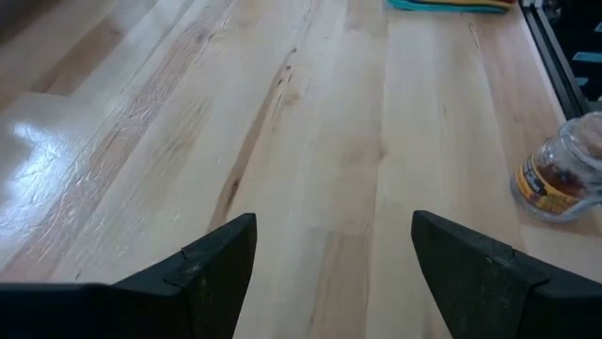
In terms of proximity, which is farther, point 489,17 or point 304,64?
point 489,17

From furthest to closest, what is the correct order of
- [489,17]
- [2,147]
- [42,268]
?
[489,17], [2,147], [42,268]

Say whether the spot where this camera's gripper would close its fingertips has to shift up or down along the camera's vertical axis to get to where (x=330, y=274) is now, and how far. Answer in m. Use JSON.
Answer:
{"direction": "down", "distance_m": 0.039}

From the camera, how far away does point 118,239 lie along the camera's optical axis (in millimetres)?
186

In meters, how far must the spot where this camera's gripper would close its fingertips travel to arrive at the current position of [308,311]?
0.076

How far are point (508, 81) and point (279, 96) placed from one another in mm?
199

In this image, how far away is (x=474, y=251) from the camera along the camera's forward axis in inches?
2.83

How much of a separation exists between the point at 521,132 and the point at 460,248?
204 millimetres

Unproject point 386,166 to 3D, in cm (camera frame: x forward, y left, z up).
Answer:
(21.4, -5.8, 0.4)

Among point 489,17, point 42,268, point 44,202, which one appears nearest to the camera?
point 42,268

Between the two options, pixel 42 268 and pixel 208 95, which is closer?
pixel 42 268

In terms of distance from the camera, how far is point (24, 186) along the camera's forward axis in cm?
20.9

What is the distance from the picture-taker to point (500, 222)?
188 millimetres

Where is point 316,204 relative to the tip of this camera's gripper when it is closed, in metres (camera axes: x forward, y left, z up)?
(0.088, 0.001, -0.002)

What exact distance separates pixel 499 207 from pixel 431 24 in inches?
8.51

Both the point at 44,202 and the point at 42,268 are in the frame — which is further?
the point at 44,202

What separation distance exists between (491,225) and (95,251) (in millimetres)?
242

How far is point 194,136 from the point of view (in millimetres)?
233

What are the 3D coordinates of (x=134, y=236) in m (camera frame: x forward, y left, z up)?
(0.187, 0.104, -0.040)

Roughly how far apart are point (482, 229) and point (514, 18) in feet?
0.871

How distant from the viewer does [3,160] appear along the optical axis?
8.77 inches

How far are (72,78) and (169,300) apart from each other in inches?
12.26

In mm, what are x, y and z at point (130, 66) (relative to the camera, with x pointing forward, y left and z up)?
(285, 163, 100)

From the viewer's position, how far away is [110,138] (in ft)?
0.765

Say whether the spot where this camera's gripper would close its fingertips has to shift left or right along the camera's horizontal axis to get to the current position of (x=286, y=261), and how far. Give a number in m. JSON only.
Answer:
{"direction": "left", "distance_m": 0.020}

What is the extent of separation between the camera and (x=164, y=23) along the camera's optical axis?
0.328 metres

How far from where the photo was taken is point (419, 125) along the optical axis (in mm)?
235
